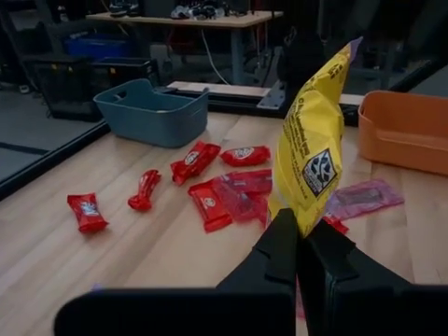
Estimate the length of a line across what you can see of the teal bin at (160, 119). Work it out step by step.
True span: about 20.5 cm
Opposite edges: (96, 104), (206, 121)
Span in pixels = sqrt((206 - 96)^2 + (121 - 104)^2) = 111 px
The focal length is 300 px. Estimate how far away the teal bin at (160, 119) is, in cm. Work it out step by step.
Depth = focal length * true span / span in pixels = 300 * 20.5 / 111 = 55.4 cm
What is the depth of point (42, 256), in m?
0.358
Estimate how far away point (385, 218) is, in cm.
39.6
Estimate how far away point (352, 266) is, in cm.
6.4
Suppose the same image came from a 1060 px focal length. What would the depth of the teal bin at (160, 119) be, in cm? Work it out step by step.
Depth = focal length * true span / span in pixels = 1060 * 20.5 / 111 = 195.8 cm
